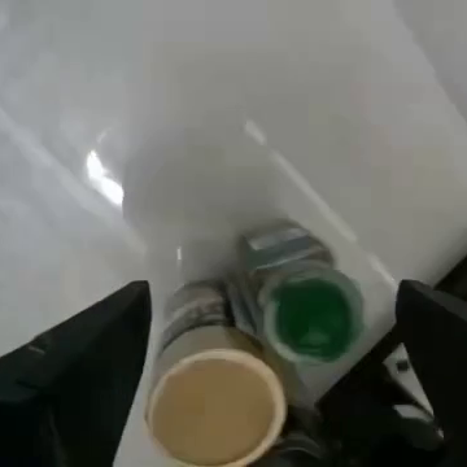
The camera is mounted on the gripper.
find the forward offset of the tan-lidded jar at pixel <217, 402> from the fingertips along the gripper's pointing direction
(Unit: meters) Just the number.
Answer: 0.047
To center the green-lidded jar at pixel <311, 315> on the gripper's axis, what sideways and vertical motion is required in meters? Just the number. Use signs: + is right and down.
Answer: 0.022, 0.051
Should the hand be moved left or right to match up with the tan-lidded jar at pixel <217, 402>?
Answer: left
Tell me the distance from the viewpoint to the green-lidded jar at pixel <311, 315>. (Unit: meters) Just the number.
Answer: 0.198
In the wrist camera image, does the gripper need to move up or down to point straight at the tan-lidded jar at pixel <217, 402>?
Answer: down
